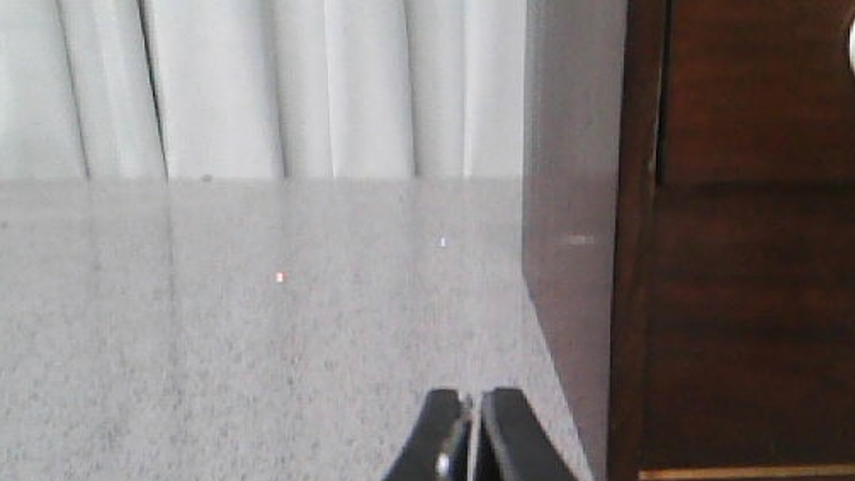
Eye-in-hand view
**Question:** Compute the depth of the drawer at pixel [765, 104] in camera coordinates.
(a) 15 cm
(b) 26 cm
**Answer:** (b) 26 cm

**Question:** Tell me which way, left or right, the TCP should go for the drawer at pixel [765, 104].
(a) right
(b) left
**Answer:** (a) right

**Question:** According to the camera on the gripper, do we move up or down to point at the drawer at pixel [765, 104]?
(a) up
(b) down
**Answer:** (a) up

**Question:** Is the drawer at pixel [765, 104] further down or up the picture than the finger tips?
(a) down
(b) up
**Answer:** (b) up

